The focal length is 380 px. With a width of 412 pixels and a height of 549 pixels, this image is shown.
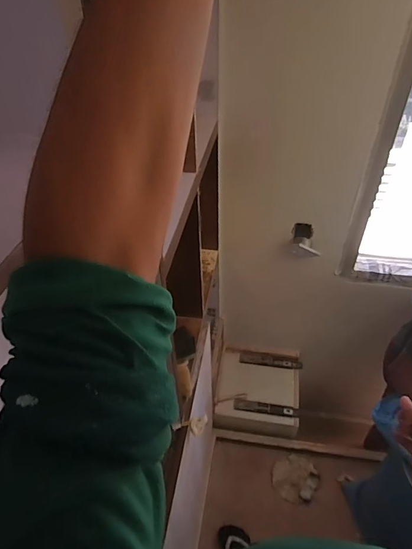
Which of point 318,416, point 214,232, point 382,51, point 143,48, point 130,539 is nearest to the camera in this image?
point 130,539

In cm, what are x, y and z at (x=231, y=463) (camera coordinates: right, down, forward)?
(9.9, 72.9, 145.2)

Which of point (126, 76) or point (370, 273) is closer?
point (126, 76)

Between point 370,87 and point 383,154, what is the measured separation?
185 millimetres

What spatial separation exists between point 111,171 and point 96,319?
0.075 m

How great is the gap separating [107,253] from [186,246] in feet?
2.745

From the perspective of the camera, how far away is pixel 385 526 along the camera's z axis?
1.237 m

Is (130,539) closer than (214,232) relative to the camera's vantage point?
Yes

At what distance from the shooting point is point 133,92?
0.613 ft

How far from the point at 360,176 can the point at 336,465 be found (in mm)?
1068

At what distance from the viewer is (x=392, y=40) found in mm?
896

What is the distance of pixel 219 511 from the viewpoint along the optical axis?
135.2cm

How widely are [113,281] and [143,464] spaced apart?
0.089 metres

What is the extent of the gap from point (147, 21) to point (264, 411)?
152.1 cm

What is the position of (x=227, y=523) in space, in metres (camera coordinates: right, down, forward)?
(0.078, 0.879, 1.328)

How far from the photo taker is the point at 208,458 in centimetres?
143.0

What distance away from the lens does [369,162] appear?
3.596 feet

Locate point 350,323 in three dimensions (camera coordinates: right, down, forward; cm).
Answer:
(59.5, 20.0, 153.7)

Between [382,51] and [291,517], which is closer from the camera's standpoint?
[382,51]

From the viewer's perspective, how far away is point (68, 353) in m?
0.170

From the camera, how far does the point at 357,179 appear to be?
3.799 feet

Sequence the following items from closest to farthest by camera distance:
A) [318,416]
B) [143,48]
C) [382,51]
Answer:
[143,48] < [382,51] < [318,416]

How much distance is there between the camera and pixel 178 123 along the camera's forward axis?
21.2 centimetres
